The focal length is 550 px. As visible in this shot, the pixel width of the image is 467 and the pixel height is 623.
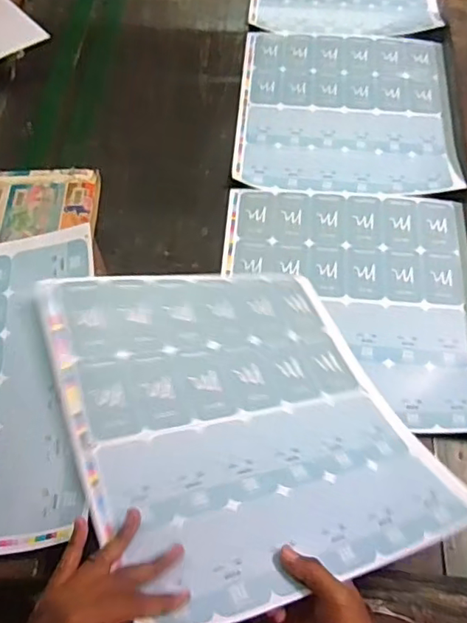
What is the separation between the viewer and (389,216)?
87.1 centimetres

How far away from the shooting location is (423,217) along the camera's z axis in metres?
0.871

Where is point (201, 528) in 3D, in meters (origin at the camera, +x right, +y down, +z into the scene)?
(-0.029, 0.198, 0.480)

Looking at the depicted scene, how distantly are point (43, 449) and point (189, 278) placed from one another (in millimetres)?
280

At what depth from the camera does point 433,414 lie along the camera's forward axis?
689 millimetres

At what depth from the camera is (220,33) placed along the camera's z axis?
44.38 inches

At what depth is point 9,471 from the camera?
1.681 ft

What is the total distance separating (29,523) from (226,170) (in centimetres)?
63.5

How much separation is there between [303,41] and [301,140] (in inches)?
9.79

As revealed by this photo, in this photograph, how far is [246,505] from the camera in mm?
505

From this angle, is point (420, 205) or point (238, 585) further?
point (420, 205)

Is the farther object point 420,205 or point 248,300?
point 420,205

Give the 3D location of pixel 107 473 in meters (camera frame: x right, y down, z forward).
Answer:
(-0.119, 0.152, 0.499)

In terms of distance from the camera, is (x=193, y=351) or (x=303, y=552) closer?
(x=303, y=552)

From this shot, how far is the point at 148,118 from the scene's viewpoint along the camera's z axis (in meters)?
0.997

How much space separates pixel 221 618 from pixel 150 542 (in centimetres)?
8.8

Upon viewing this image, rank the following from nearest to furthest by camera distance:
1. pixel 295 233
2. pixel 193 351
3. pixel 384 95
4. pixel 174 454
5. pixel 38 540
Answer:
pixel 38 540 → pixel 174 454 → pixel 193 351 → pixel 295 233 → pixel 384 95

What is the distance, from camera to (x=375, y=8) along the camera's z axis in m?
1.153

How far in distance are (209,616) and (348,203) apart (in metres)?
0.651

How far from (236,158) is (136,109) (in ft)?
0.697

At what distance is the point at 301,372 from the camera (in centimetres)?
65.5

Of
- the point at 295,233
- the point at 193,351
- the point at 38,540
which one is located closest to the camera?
the point at 38,540

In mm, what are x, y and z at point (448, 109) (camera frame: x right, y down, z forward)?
(367, -338, 1002)
